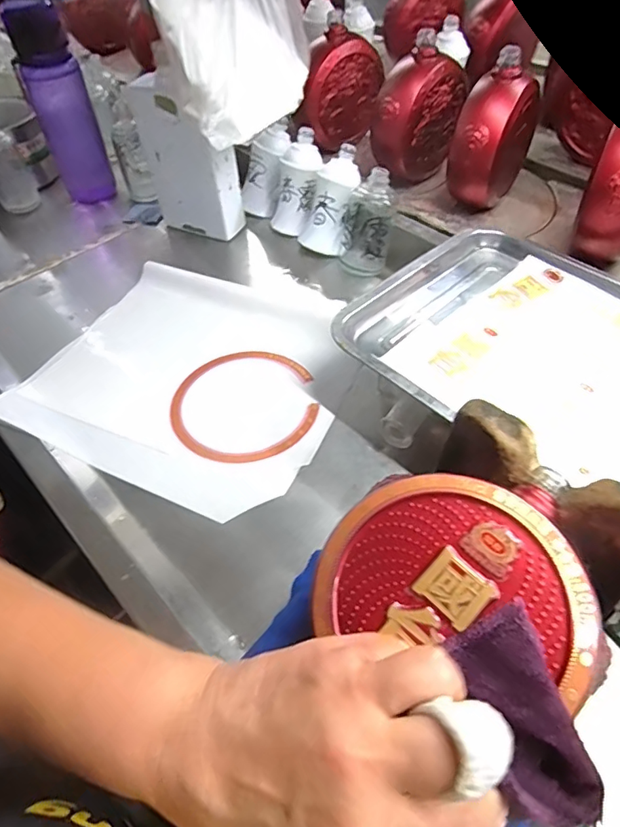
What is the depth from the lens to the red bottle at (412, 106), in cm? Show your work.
Edge pixels: (436, 34), (389, 174)
Actual size parallel to the image plane: about 18.4 cm
Size in pixels = sqrt((436 - 389)^2 + (174 - 34)^2) = 148 px
Focal length: about 510 px
Distance from the camera = focal length * actual size / size in pixels = 510 * 18.4 / 148 = 63.4 cm
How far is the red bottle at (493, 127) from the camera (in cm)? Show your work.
Edge pixels: (520, 48), (461, 204)
Actual size parallel to the image plane: about 19.3 cm
Size in pixels = sqrt((520 - 461)^2 + (204 - 48)^2) = 167 px
Distance from the camera = focal length * actual size / size in pixels = 510 * 19.3 / 167 = 58.9 cm
